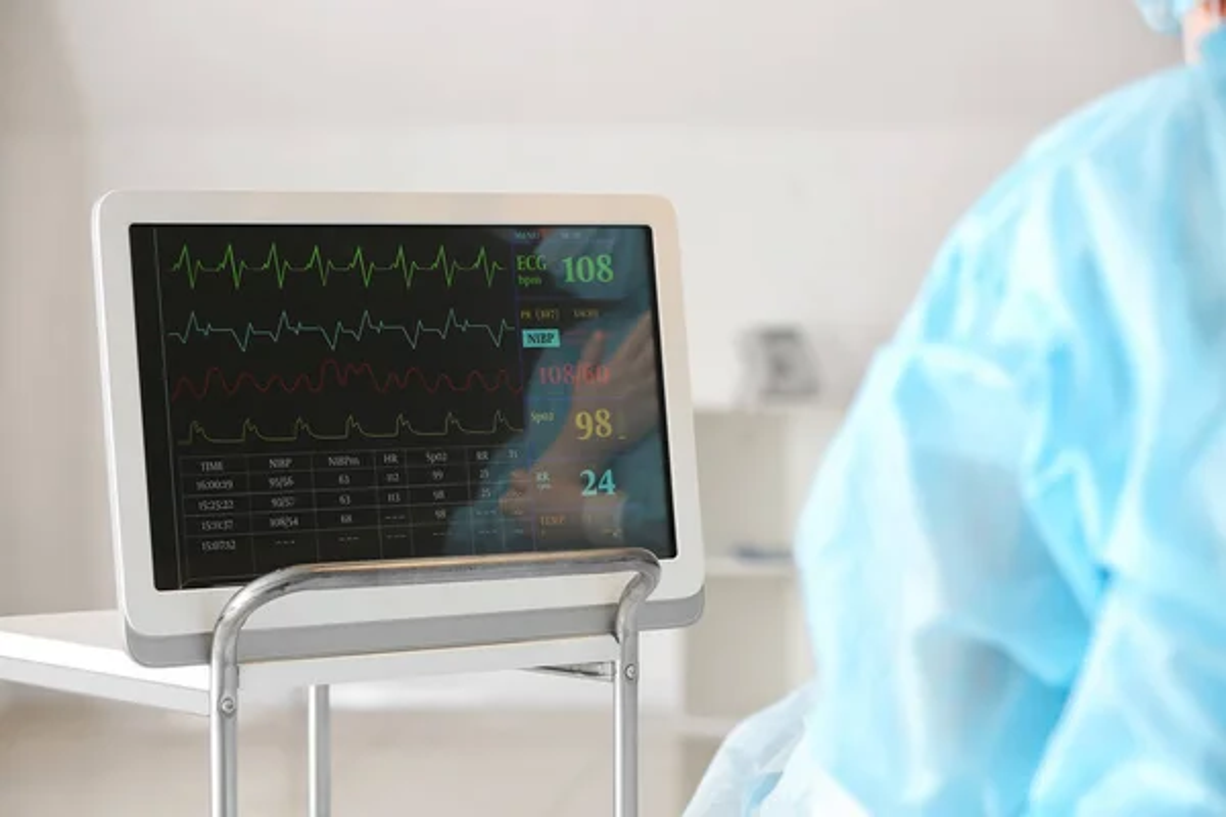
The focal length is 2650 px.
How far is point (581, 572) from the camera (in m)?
1.738
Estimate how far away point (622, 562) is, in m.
1.727
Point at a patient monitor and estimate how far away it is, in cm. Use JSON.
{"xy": [389, 409], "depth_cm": 173.6}
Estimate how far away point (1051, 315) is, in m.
1.212
